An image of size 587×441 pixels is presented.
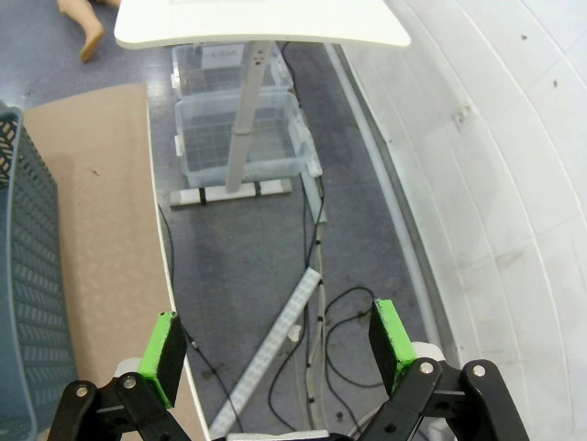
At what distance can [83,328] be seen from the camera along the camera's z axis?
0.295 metres

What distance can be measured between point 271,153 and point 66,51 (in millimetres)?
1397

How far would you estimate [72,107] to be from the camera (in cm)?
37.5

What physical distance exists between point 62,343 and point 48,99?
5.433 ft

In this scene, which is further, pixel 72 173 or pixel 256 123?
pixel 256 123

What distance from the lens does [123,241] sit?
337 mm

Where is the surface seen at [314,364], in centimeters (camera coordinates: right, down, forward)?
(8.0, 50.4, 118.6)

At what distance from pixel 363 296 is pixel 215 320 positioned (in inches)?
23.26

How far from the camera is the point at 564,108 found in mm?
654

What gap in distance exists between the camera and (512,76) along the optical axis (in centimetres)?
79.9

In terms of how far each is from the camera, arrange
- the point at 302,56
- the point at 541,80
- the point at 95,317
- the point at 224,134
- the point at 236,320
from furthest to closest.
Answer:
the point at 302,56 → the point at 224,134 → the point at 236,320 → the point at 541,80 → the point at 95,317

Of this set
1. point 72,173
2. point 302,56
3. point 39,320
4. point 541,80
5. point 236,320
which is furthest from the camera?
point 302,56

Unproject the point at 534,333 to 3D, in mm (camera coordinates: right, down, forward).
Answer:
(792, 339, 857)

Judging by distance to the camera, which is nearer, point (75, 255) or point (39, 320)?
point (39, 320)

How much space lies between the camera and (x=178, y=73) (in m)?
1.384

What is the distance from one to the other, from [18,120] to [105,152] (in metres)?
0.144

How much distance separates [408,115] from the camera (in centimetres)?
133.8

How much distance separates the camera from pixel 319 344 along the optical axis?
1.215 metres

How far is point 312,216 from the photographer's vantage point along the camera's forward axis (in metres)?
1.396

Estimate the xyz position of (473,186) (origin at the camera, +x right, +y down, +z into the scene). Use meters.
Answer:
(0.646, -0.153, 1.071)

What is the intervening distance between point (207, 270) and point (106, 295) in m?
0.925

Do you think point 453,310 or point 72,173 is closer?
point 72,173

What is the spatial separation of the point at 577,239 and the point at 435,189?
65.5 cm
